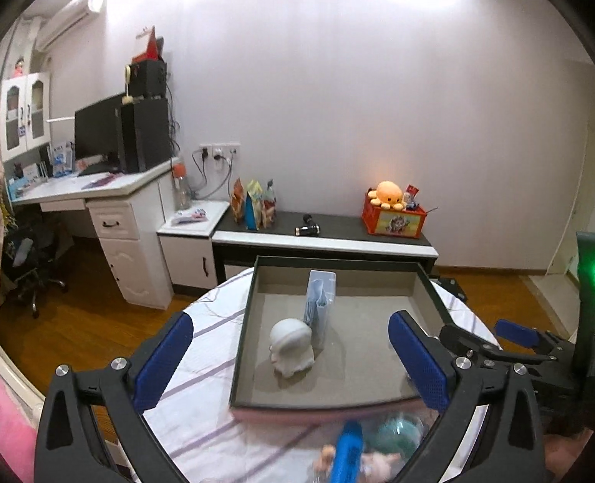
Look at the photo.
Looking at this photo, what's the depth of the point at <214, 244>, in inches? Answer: 42.5 in
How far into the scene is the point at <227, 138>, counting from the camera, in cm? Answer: 117.5 cm
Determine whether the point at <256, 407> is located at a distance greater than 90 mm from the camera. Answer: Yes
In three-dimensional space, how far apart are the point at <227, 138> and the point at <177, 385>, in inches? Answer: 48.6 in
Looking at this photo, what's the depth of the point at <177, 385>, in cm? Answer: 21.2 cm
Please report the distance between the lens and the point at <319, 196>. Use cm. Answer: 133.8 cm
